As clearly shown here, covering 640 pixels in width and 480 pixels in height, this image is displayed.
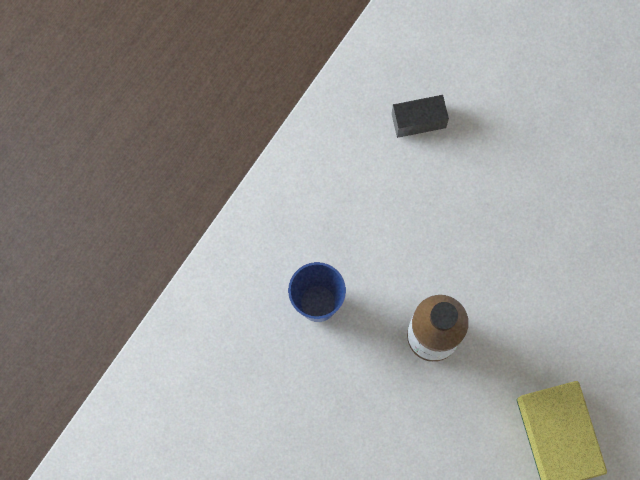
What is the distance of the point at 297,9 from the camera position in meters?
2.193

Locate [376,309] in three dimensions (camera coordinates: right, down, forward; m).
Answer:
(0.069, 0.085, 1.396)

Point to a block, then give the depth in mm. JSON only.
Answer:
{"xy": [420, 116], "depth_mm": 1416}

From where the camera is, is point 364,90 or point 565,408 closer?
point 565,408

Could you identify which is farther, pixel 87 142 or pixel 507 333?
pixel 87 142

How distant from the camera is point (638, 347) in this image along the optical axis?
138.1 cm

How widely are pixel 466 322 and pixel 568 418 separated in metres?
0.178

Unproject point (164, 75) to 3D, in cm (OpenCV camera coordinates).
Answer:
(-29.6, -31.3, 216.5)

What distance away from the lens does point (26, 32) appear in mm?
2190

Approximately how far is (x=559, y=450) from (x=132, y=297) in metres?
0.977

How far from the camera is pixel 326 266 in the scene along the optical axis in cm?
132.4

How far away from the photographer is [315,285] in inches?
54.96

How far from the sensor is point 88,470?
135.6 cm

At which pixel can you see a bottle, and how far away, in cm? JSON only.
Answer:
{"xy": [437, 328], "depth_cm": 124.8}

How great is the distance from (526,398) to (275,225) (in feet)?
1.219

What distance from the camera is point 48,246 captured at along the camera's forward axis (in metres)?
2.091

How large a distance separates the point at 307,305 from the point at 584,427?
35.8 centimetres

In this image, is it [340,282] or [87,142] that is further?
[87,142]

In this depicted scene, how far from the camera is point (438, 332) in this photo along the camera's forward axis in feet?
4.133
